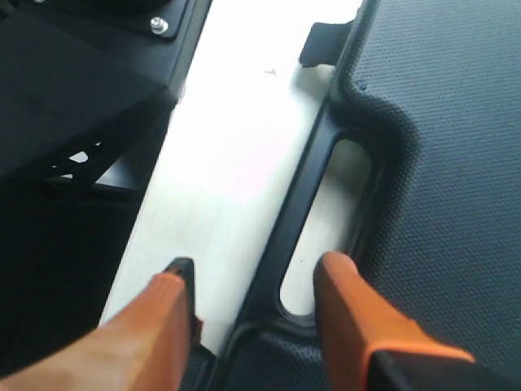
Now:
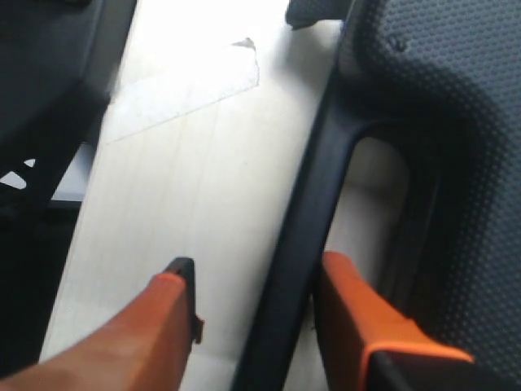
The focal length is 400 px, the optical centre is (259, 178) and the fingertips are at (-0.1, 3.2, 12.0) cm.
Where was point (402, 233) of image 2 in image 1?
[362, 202]
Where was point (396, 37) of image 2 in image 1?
[361, 82]
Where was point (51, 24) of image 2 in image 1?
[149, 50]
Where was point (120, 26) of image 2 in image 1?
[190, 53]
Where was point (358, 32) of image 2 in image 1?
[341, 77]
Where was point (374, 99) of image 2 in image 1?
[348, 116]
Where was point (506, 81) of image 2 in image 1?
[420, 110]
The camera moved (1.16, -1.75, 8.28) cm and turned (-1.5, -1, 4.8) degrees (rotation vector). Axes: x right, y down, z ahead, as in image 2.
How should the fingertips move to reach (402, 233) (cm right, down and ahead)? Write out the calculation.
Same point in image 1: (362, 202)
Lens distortion: small
Without the rotation = (362, 202) rotated by (1.5, 1, -4.8) degrees = (371, 183)
Disparity in y = 183 - 233 = -50 px
Pixels from centre = 183 - 178 = 5 px
Depth = (focal length * move down - pixels from centre * move ahead) / disparity = (400 * (-1.75) - 5 * 8.28) / (-50) = (-700 - 41.4) / (-50) = -741.4 / (-50) = 14.8 cm
Right of the camera = (x - centre x) * depth / focal length = (402 - 259) * 14.8 / 400 = 5.3 cm
Down from the camera = (y - centre y) * depth / focal length = (233 - 178) * 14.8 / 400 = 2.0 cm
From the fingertips = (right, down, depth) - fingertips = (5.3, 2.0, 14.8) - (-0.1, 3.2, 12.0) = (5.4, -1.2, 2.8) cm
Would closing now pinch that exact spot? no
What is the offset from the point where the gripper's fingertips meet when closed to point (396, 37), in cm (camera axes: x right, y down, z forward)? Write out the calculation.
Same point in image 1: (361, 82)
Lens distortion: small
Without the rotation = (361, 82) rotated by (1.5, 1, -4.8) degrees = (360, 62)
Disparity in x = 360 - 396 = -36 px
Pixels from centre = 360 - 259 = 101 px
Depth = (focal length * move right - pixels from centre * move ahead) / disparity = (400 * 1.16 - 101 * 8.28) / (-36) = (464 - 836.28) / (-36) = -372.28 / (-36) = 10.3 cm
Right of the camera = (x - centre x) * depth / focal length = (396 - 259) * 10.3 / 400 = 3.5 cm
Down from the camera = (y - centre y) * depth / focal length = (37 - 178) * 10.3 / 400 = -3.6 cm
From the fingertips = (right, down, depth) - fingertips = (3.5, -3.6, 10.3) - (-0.1, 3.2, 12.0) = (3.6, -6.8, -1.7) cm
Would closing now pinch that exact spot? no
